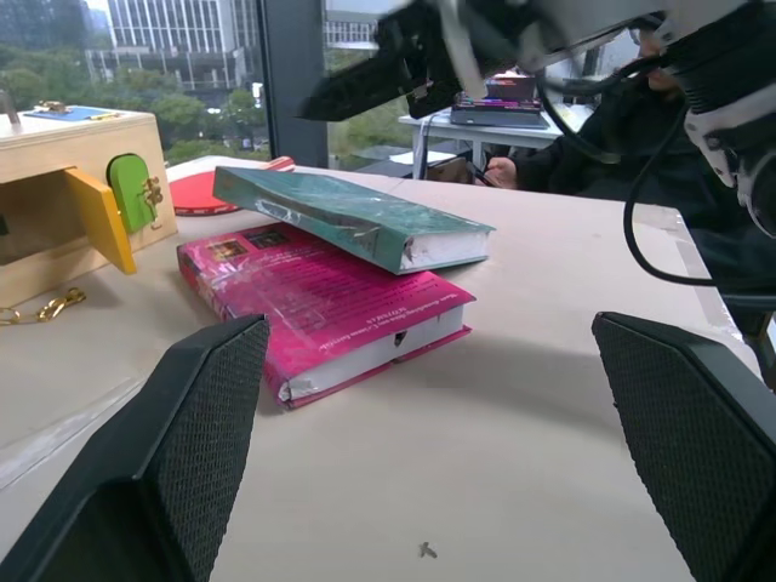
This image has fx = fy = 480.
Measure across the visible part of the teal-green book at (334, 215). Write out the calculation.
Physical size ≈ 27.3 cm
Opposite edges: (215, 178), (480, 261)
Size in the image = √((480 − 215)² + (261 − 178)²) = 278 px
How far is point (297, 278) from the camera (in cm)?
37.9
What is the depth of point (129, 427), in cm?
6.1
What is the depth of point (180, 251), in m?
0.424
